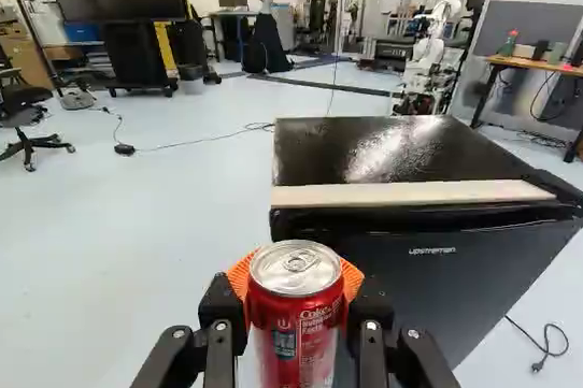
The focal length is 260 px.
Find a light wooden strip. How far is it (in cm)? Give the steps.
Location: (497, 190)
Edge pixels: (271, 197), (544, 190)
Span in the image = √((544 − 271)² + (197 − 190)²) = 273 px
True span ≈ 42.2 cm
Distance = focal length × true span / span in the image = 260 × 42.2 / 273 = 40.2 cm
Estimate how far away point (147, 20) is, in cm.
296.7
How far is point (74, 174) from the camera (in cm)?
199.4
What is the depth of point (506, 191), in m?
0.39
